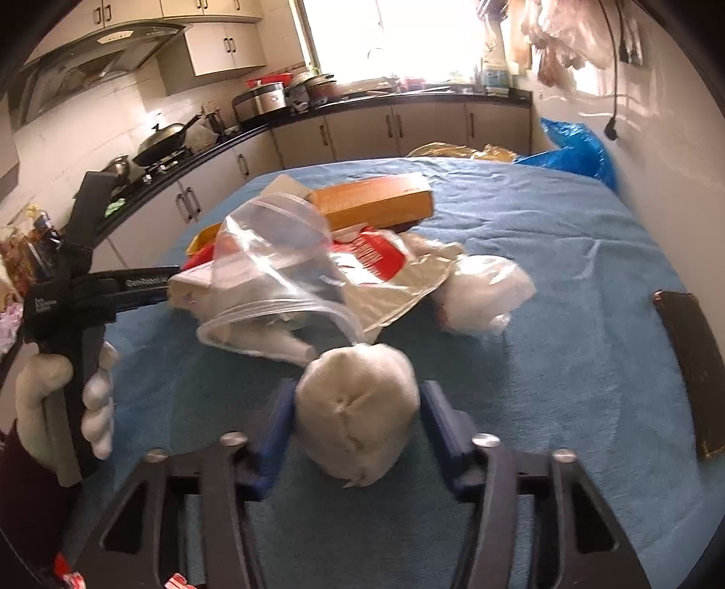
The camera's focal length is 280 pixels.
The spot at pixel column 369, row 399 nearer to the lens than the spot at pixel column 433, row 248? yes
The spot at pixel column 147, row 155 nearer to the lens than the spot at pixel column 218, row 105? yes
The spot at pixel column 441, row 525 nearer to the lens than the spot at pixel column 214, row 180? yes
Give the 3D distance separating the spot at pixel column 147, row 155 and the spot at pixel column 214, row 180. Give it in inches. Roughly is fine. Straight line: 16 inches.
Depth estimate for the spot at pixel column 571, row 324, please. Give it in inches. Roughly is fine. Maybe 6 inches.
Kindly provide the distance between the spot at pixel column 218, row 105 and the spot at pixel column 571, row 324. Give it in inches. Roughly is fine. 91 inches
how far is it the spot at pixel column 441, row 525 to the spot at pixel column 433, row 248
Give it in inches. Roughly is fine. That's roughly 6 inches.
